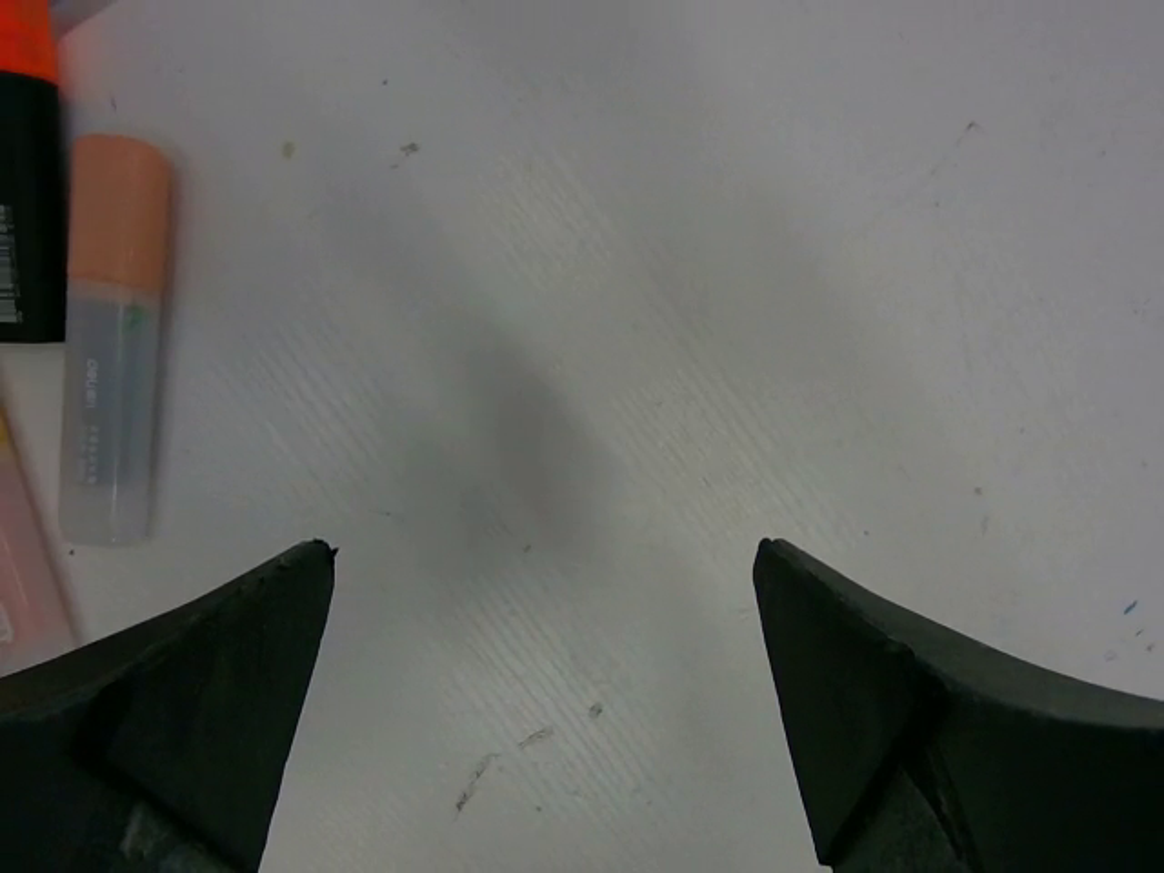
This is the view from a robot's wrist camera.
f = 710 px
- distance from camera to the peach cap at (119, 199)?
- 195mm or so.
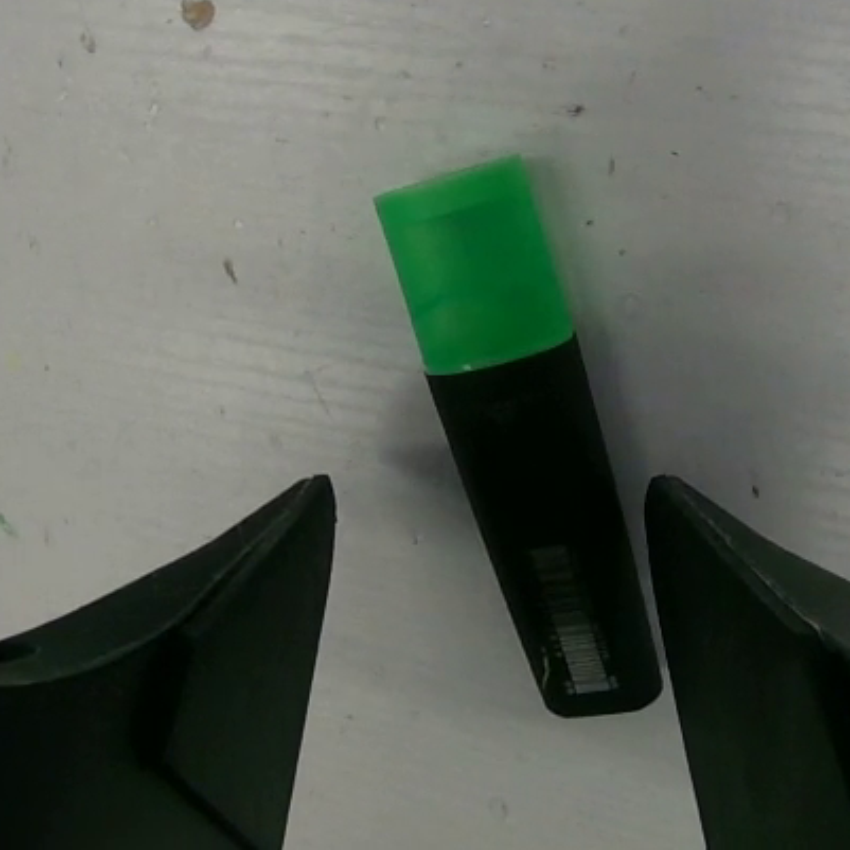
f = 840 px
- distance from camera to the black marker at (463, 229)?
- 132mm or so.
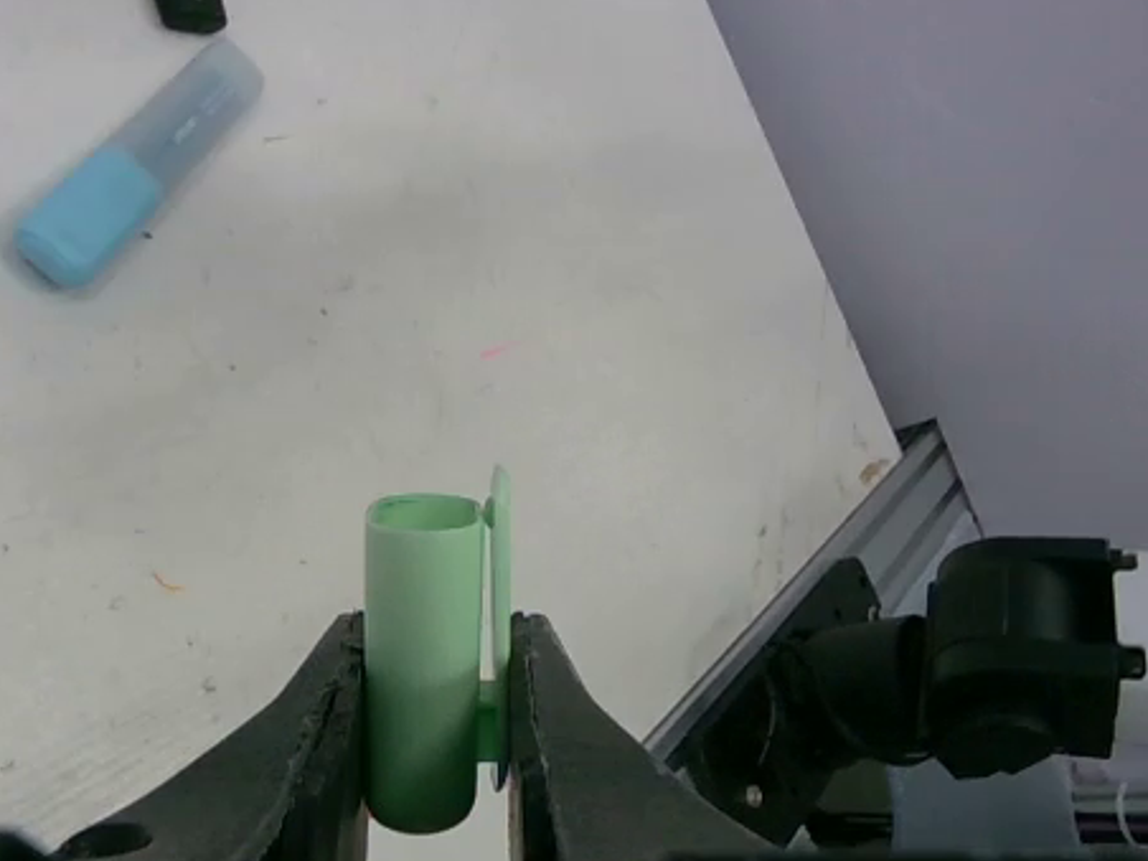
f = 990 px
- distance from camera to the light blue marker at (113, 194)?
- 285mm or so.
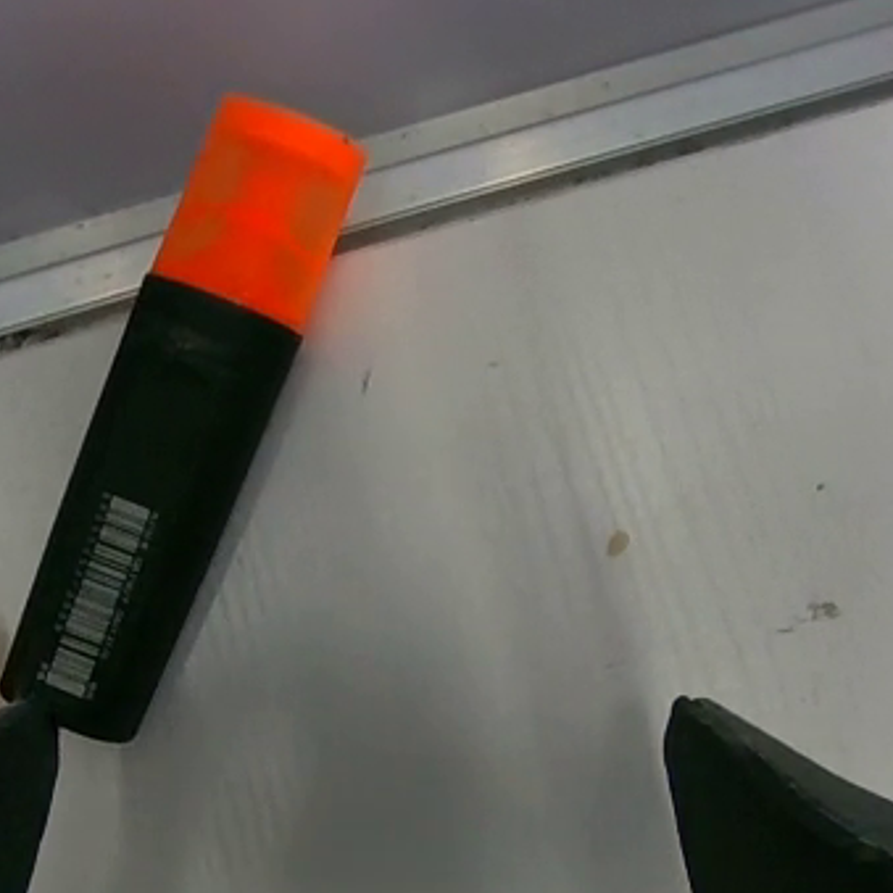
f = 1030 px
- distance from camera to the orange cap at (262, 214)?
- 163mm or so.
